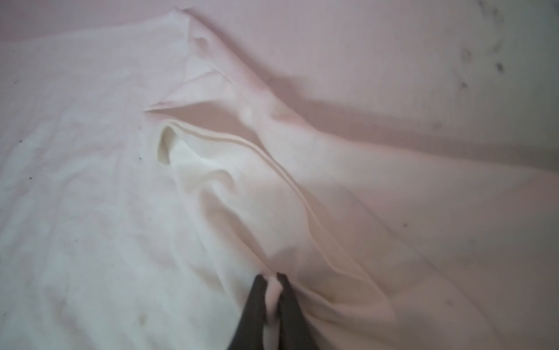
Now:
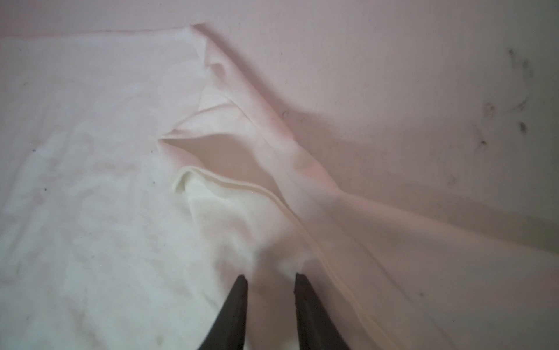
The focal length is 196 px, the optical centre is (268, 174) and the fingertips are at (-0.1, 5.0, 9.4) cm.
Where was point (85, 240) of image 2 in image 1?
[68, 224]
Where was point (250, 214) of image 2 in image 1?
[234, 169]
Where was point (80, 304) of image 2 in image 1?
[61, 292]
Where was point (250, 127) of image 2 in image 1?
[232, 90]
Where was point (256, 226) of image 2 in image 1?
[240, 180]
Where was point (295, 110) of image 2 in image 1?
[280, 76]
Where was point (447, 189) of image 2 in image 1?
[433, 132]
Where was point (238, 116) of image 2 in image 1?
[221, 81]
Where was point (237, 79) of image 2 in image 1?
[219, 48]
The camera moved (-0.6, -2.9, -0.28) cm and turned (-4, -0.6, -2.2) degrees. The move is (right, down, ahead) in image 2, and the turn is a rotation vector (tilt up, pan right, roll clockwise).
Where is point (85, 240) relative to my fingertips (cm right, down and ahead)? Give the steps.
In image 1: (68, 224)
Lens distortion: small
Corrected for the turn = (68, 224) rotated by (4, 0.6, 2.2) degrees = (73, 202)
Shift in y = 202 − 240 = -38 px
Pixels from centre = 202 − 174 = 28 px
Depth = (focal length × move down − pixels from centre × move ahead) ÷ shift = (196 × (-2.9) − 28 × (-0.28)) ÷ (-38) = (-568.4 − (-7.84)) ÷ (-38) = -560.56 ÷ (-38) = 14.8 cm
Right of the camera ≈ -13.8 cm
Down from the camera ≈ 4.6 cm
From the fingertips = (right, down, depth) − fingertips = (-13.8, 4.6, 14.8) − (-0.1, 5.0, 9.4) = (-13.7, -0.4, 5.4) cm
If I closed now, would that point be between the fingertips? no
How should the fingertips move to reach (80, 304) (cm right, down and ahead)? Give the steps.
In image 1: (61, 292)
Lens distortion: small
Corrected for the turn = (61, 292) rotated by (4, 0.6, 2.2) degrees = (69, 265)
Shift in y = 265 − 304 = -39 px
Pixels from centre = 265 − 174 = 91 px
Depth = (focal length × move down − pixels from centre × move ahead) ÷ shift = (196 × (-2.9) − 91 × (-0.28)) ÷ (-39) = (-568.4 − (-25.48)) ÷ (-39) = -542.92 ÷ (-39) = 13.9 cm
Right of the camera ≈ -13.3 cm
Down from the camera ≈ 8.7 cm
From the fingertips = (right, down, depth) − fingertips = (-13.3, 8.7, 13.9) − (-0.1, 5.0, 9.4) = (-13.2, 3.7, 4.5) cm
If I closed now, would that point be between the fingertips? no
